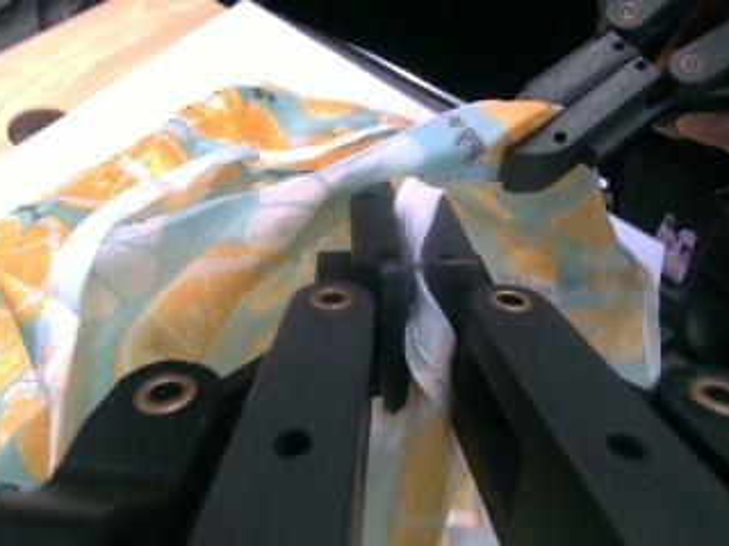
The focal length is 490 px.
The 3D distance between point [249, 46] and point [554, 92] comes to 39.8 centimeters.
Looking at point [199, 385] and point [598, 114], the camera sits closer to point [199, 385].
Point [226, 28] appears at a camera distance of 48.2 centimeters.
